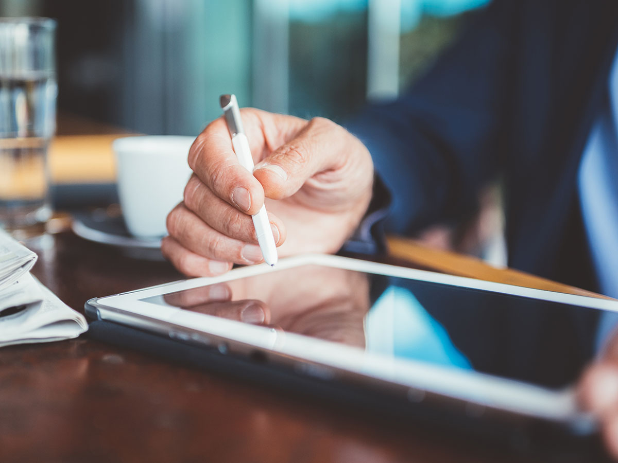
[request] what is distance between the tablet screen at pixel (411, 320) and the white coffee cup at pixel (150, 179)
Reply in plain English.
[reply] Going straight from the tablet screen at pixel (411, 320) to the white coffee cup at pixel (150, 179) covers 0.229 m.
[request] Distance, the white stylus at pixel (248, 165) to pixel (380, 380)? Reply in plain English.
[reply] Straight-line distance, the white stylus at pixel (248, 165) to pixel (380, 380): 0.173 m.
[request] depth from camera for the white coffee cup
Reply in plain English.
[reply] Looking through the camera, the white coffee cup is about 0.549 m away.
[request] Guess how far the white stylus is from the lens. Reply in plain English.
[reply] The distance from the camera to the white stylus is 0.462 m.
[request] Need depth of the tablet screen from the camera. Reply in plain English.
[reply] The camera's distance to the tablet screen comes out to 0.389 m.
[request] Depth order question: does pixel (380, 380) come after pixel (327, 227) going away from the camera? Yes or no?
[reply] no
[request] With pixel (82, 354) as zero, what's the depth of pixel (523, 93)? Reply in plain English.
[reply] The front-to-back separation from pixel (82, 354) back to pixel (523, 93) is 0.334 m.
